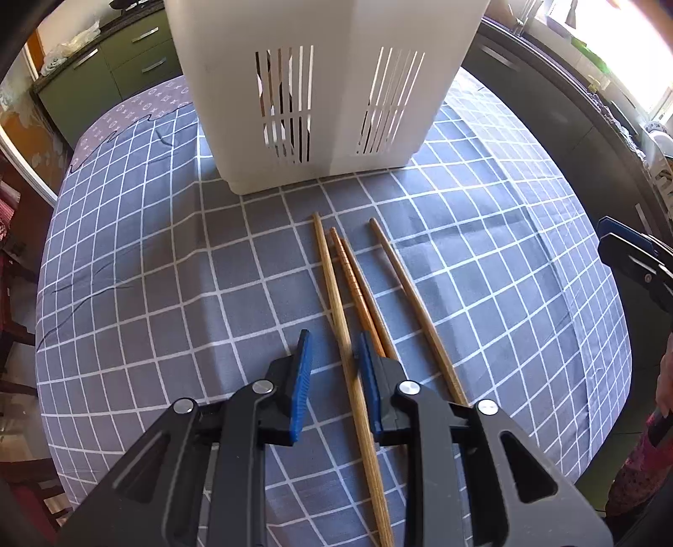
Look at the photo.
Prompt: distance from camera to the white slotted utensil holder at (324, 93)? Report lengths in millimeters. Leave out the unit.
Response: 99

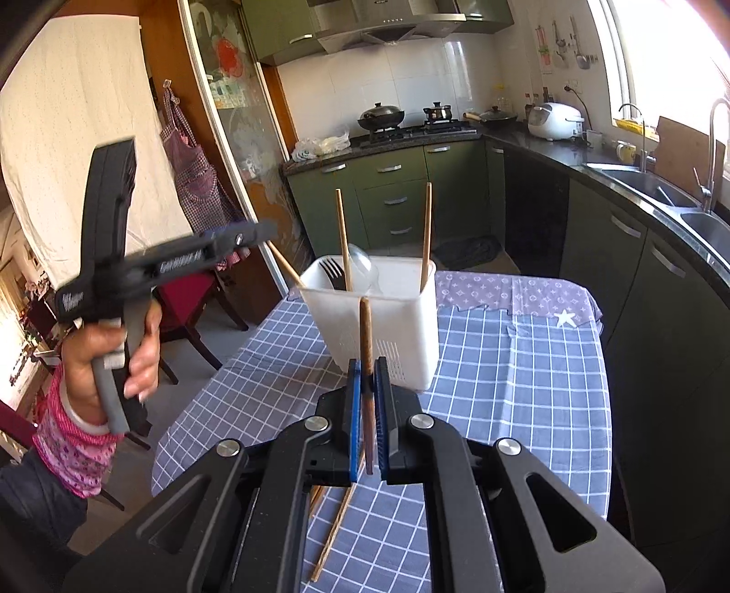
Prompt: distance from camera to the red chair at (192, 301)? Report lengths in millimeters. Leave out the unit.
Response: 1277

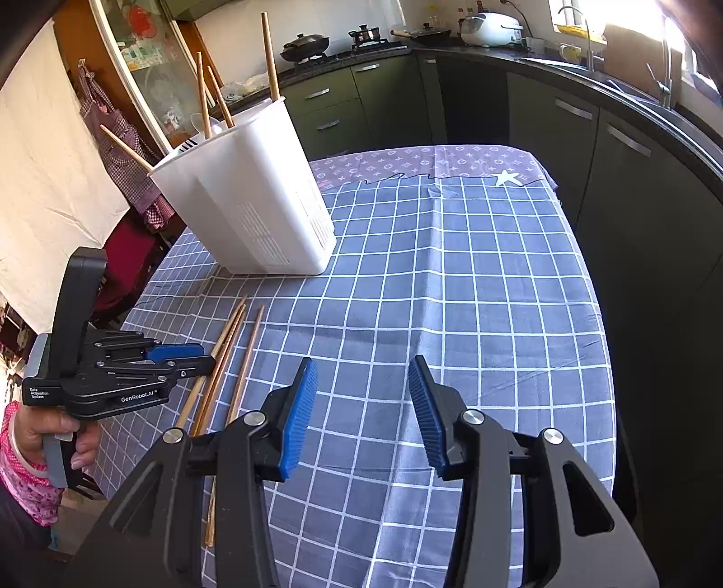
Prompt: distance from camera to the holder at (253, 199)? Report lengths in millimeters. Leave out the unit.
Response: 193

